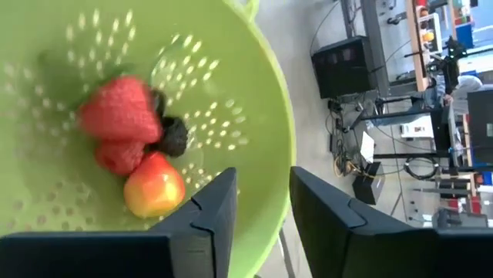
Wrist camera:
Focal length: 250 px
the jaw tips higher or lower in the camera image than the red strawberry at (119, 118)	lower
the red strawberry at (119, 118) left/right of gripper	left
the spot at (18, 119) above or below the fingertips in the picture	above
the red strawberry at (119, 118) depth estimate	11 centimetres
